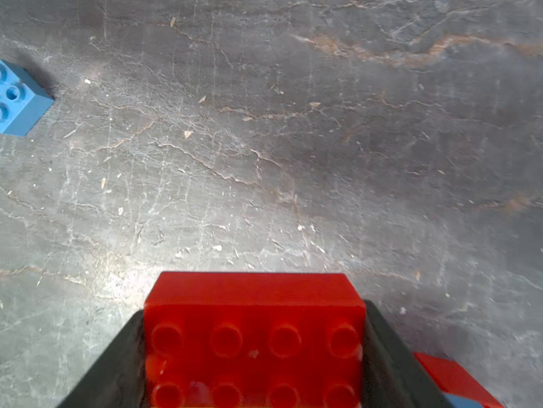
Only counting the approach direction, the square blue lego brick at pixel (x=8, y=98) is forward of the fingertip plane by 4.6 in.
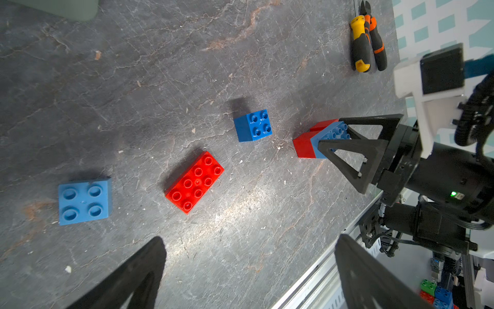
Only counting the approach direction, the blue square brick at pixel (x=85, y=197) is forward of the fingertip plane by 2.1 in.
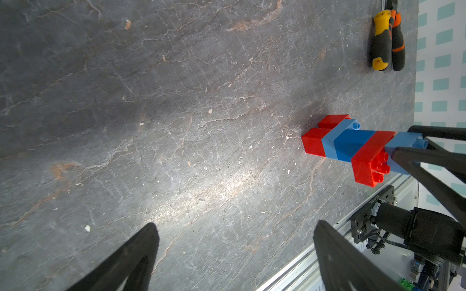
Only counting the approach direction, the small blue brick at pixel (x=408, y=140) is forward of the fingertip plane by 3.7 in.
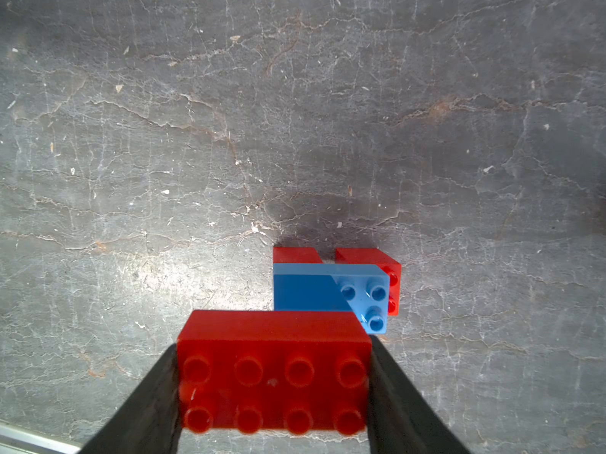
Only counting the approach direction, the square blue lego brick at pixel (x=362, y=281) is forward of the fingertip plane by 2.0 in.
